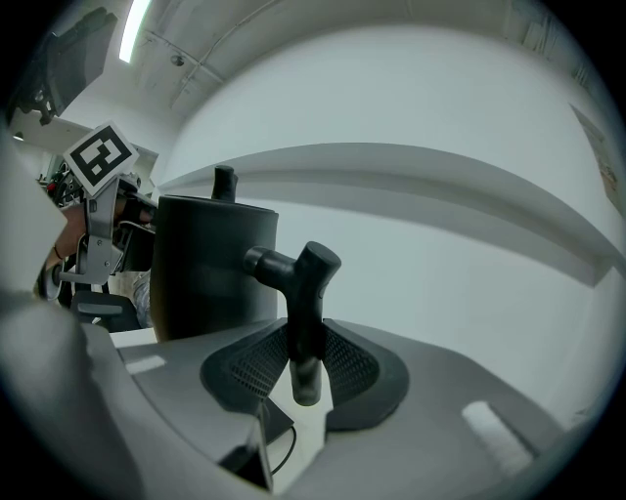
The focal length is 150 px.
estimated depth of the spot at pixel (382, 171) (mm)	460
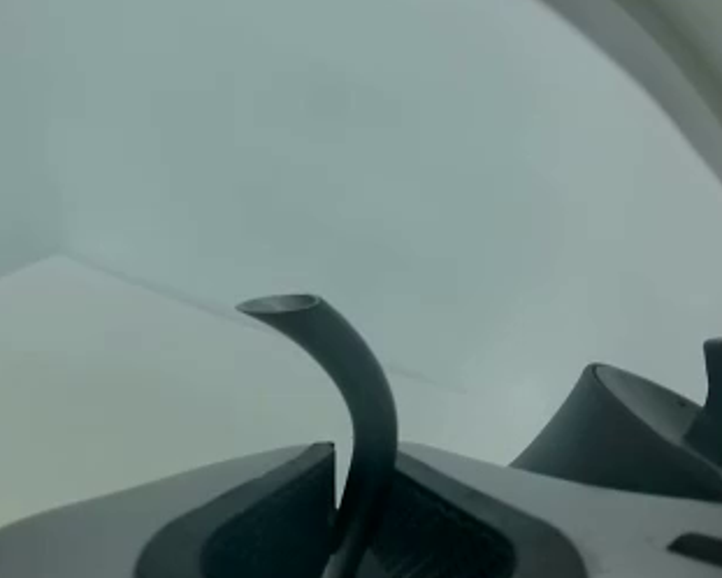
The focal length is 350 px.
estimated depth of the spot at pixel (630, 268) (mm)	522
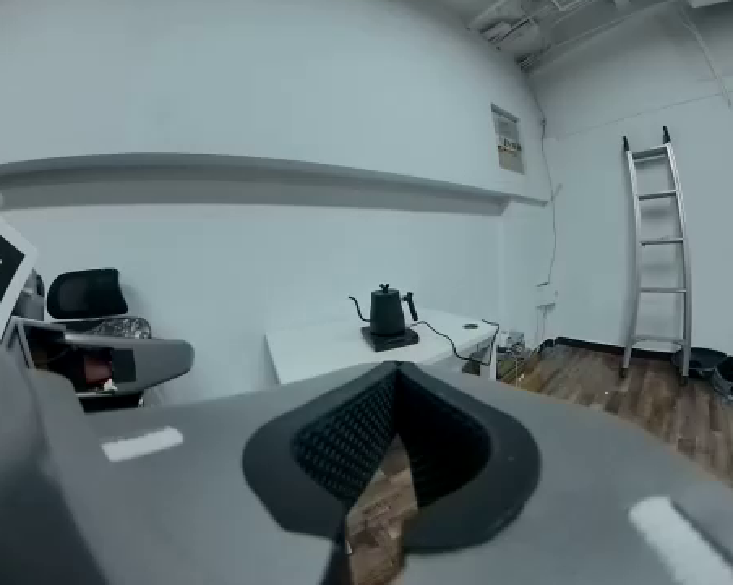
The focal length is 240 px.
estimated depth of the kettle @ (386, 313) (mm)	884
